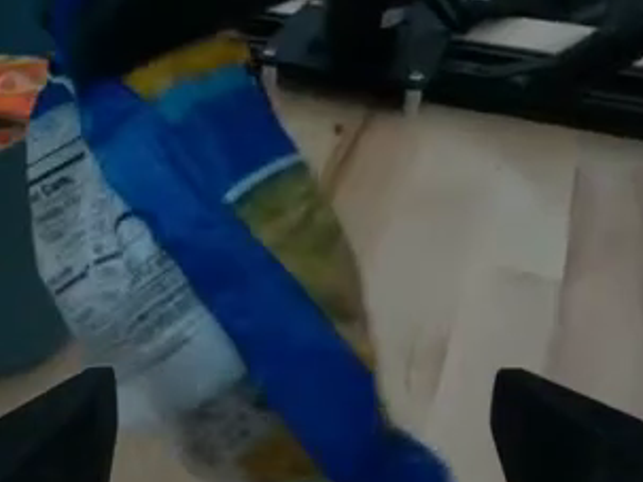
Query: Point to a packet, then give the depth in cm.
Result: (x=206, y=302), 9.7 cm
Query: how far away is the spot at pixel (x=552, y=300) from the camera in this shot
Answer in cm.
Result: 35.1
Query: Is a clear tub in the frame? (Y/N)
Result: N
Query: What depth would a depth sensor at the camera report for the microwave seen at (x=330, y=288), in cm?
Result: not in frame
